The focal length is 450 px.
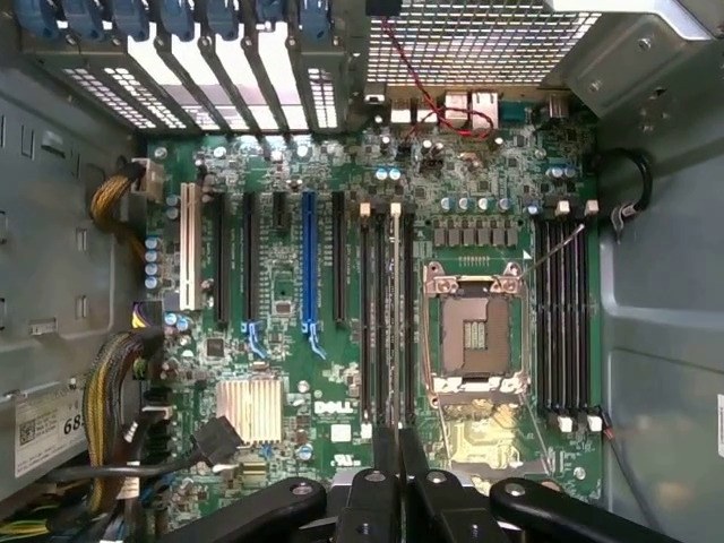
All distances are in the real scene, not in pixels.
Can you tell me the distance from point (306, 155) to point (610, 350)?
0.26m

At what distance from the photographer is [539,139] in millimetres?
321

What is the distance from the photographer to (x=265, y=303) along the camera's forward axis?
0.31 metres

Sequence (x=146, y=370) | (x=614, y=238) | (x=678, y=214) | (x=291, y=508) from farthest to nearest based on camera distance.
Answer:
(x=614, y=238), (x=146, y=370), (x=678, y=214), (x=291, y=508)

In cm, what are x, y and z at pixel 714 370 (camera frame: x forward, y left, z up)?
(21.9, -17.6, -4.7)

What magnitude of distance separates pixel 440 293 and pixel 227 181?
17.0 centimetres

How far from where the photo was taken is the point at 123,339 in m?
0.24

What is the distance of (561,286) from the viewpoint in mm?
317

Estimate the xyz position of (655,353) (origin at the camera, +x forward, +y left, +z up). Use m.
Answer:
(0.263, -0.176, -0.046)

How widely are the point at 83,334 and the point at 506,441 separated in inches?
11.12

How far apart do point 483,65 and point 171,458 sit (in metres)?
0.33

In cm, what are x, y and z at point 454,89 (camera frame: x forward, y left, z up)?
(28.9, -6.1, 12.2)

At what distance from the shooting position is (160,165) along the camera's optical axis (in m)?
0.31

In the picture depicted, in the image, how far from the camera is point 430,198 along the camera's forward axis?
318 mm

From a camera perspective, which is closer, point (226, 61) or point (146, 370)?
point (226, 61)

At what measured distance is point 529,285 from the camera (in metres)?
0.32

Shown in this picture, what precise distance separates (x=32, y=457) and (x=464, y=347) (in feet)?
0.84

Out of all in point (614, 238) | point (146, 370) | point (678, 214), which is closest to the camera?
point (678, 214)

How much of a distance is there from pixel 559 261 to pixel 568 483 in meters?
0.16

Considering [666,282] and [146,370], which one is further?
[146,370]

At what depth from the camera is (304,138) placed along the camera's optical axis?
1.043 ft

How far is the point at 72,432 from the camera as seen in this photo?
0.802 feet

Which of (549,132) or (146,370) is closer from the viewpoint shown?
(146,370)
